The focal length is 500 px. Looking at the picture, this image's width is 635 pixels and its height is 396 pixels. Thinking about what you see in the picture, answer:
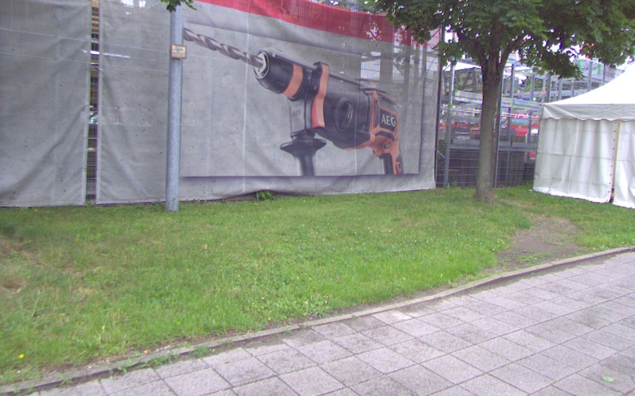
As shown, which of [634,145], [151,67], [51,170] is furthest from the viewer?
[634,145]

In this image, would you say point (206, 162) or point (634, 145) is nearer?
point (206, 162)

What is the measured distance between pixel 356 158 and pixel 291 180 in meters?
1.75

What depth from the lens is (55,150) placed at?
7300 millimetres

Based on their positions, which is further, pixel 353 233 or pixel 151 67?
pixel 151 67

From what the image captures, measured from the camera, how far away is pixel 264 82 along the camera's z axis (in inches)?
363

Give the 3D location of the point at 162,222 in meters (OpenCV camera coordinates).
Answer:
(-2.11, 0.31, 6.78)

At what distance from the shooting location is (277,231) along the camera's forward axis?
6.65 meters

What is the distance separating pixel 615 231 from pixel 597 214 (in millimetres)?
1814

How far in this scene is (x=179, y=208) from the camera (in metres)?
7.95

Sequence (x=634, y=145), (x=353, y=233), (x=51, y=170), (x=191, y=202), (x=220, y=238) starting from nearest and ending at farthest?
(x=220, y=238) < (x=353, y=233) < (x=51, y=170) < (x=191, y=202) < (x=634, y=145)

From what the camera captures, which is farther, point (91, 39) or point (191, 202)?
point (191, 202)

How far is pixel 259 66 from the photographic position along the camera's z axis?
29.9 feet

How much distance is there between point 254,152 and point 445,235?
4011mm

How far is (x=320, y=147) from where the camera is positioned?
33.3 ft

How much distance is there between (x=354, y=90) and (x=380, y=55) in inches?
39.7

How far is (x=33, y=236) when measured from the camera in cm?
536

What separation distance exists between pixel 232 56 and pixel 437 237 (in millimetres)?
4764

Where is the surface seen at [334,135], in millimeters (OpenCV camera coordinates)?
(340, -1264, 10356)

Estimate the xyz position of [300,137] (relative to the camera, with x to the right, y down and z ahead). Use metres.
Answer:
(-0.34, -1.17, 9.88)

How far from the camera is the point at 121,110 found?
25.5 ft

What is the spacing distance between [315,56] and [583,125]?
7.12 meters

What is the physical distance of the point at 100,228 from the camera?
241 inches
